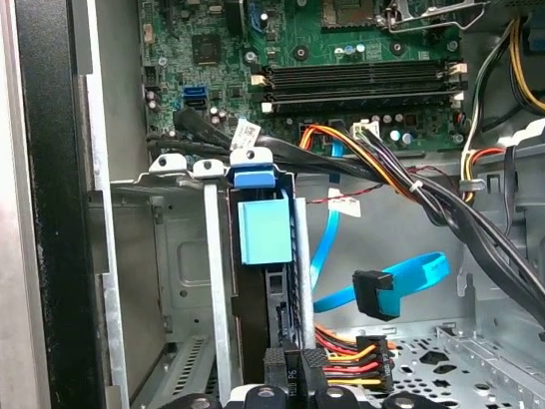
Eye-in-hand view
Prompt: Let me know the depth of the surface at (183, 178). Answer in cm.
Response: 18.0

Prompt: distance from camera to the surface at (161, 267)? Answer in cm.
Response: 31.3

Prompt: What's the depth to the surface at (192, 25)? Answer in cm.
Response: 30.1

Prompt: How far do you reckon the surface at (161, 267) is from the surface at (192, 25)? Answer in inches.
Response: 7.4

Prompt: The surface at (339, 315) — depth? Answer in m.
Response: 0.324

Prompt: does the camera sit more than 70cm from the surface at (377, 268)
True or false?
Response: false

